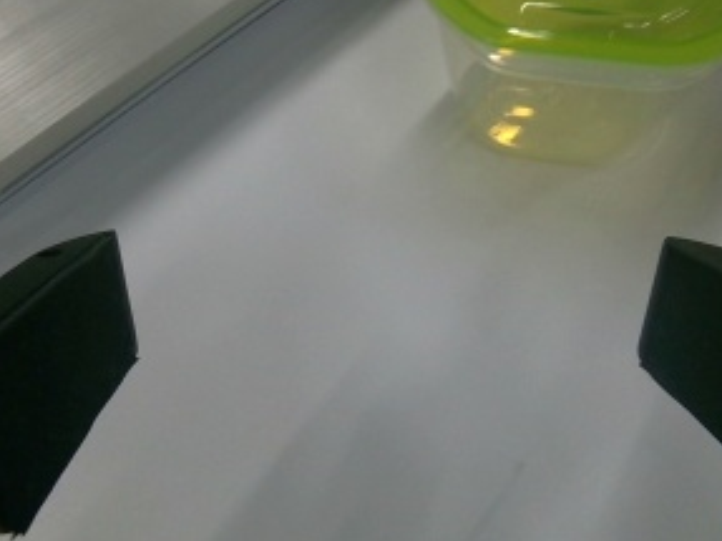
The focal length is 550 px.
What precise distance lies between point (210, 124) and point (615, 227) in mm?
152

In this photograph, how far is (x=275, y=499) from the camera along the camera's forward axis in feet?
0.451

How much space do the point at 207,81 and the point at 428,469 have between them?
176 millimetres

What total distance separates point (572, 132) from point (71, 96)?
18.7cm

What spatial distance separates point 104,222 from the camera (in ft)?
0.621

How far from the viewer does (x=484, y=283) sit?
168 millimetres

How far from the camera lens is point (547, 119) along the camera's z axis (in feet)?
0.668

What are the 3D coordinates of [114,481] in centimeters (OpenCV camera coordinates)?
(-6.5, 5.6, 14.2)

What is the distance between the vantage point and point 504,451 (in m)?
0.141

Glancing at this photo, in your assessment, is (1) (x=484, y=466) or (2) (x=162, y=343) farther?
(2) (x=162, y=343)

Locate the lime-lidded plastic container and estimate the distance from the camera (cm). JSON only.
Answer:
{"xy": [602, 44], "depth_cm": 13.1}

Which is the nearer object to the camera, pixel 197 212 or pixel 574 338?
pixel 574 338

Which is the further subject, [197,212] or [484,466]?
[197,212]

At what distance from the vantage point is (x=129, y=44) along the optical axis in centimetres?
21.9

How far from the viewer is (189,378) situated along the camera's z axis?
0.157 meters

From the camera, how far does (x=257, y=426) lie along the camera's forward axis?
0.148m

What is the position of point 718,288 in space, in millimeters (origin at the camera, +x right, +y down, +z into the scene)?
(51, 3, 78)
